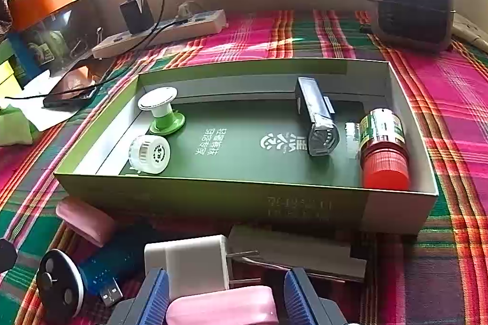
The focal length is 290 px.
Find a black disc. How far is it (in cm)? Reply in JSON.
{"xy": [59, 282], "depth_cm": 14.8}
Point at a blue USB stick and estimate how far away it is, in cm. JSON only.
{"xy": [112, 268], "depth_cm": 15.5}
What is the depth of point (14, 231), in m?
0.217
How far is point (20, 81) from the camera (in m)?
0.515
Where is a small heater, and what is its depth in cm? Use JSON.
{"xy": [412, 1], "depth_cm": 24.1}
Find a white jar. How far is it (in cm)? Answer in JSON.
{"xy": [150, 153], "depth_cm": 19.8}
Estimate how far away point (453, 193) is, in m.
0.149
